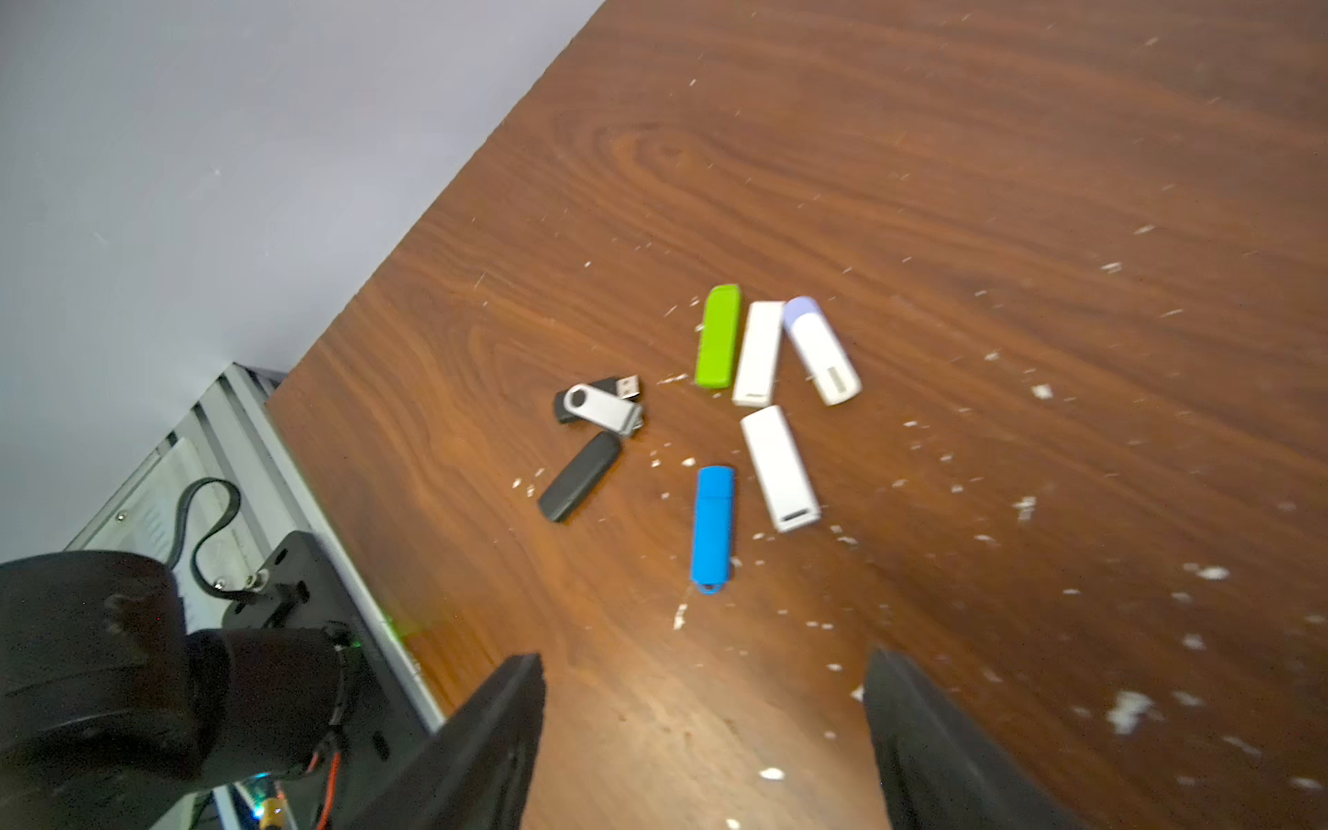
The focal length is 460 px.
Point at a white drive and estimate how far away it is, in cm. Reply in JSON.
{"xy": [790, 499], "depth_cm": 21.5}
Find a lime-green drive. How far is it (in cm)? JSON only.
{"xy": [726, 295], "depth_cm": 26.9}
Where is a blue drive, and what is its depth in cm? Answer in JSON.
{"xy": [712, 528], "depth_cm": 22.1}
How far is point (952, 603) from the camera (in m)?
0.187
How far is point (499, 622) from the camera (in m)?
0.248
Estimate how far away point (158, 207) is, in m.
0.334
